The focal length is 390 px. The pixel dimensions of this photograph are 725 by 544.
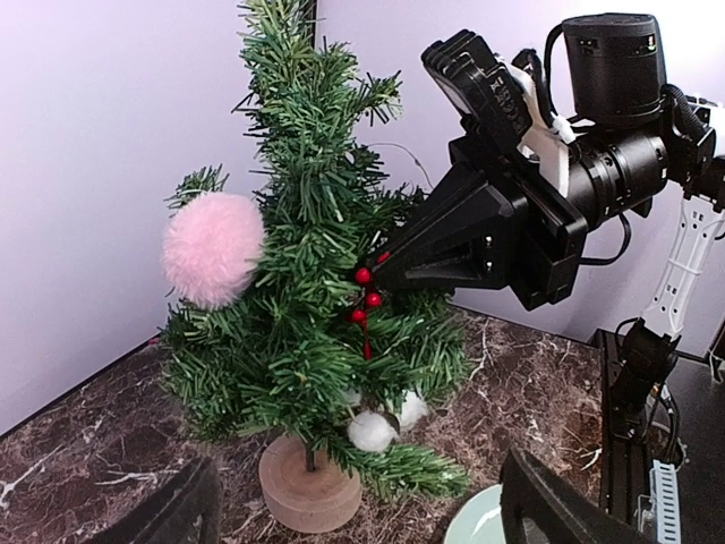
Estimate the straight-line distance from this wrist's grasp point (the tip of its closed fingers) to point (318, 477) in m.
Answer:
0.301

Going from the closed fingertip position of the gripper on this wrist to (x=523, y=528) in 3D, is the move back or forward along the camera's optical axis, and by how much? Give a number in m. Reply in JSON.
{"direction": "back", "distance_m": 0.018}

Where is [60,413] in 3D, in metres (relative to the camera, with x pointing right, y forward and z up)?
(-0.420, 0.423, -0.200)

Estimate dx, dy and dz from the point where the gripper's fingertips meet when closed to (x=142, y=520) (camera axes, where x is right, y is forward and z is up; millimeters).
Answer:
(-45, -33, 4)

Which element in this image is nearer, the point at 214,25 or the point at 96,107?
the point at 96,107

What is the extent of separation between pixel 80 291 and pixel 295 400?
0.490 m

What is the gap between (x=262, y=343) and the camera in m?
0.193

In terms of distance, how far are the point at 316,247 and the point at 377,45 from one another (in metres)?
0.698

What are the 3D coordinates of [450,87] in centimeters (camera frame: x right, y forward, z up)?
(3.9, 14.0, 7.4)

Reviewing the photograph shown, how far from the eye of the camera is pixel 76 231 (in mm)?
459

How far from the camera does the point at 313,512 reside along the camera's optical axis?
31.6 cm

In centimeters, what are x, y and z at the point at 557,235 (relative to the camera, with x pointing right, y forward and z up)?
(9.8, 16.8, 1.8)

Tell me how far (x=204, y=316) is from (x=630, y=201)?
10.01 inches

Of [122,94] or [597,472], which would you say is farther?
[122,94]

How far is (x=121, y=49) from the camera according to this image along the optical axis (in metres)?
0.430

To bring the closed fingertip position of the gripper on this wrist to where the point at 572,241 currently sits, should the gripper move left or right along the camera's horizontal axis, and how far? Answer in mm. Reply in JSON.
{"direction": "right", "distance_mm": 100}

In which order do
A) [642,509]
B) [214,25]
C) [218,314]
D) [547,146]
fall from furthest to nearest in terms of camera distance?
[214,25] → [642,509] → [218,314] → [547,146]

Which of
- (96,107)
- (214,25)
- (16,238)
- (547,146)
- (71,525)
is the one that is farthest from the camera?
(214,25)

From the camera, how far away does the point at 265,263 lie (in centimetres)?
18.6

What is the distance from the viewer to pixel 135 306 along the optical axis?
0.587 m

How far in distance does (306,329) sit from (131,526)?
130 millimetres

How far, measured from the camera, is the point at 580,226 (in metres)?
0.158

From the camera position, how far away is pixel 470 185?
0.627 feet

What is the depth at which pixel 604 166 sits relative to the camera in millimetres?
183

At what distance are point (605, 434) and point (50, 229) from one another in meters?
0.834

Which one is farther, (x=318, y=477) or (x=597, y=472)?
(x=597, y=472)

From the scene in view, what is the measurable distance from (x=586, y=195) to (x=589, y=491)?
39.7cm
